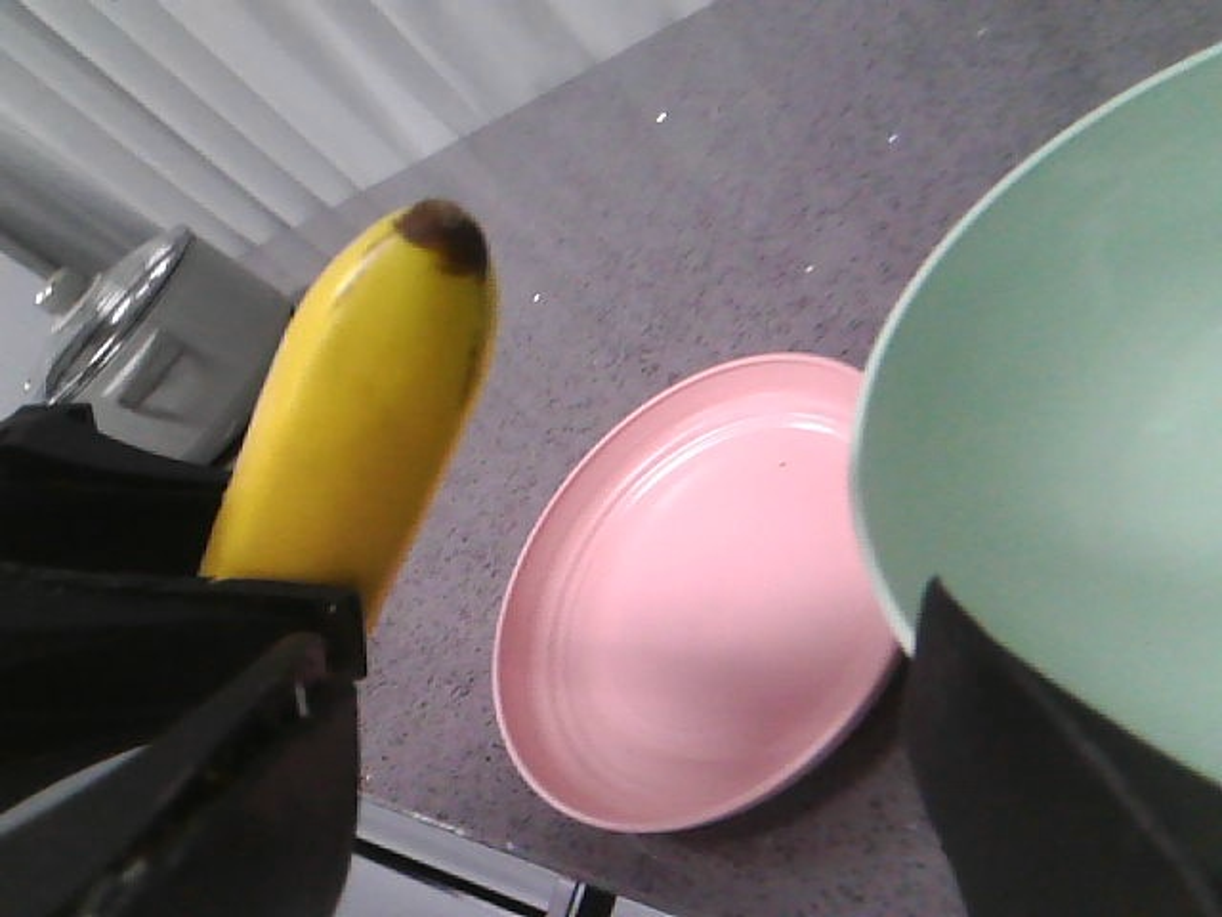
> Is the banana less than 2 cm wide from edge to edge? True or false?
False.
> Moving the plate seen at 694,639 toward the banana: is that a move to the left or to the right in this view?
Left.
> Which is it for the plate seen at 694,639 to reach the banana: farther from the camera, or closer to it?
Closer.
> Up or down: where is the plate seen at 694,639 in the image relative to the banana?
Down.
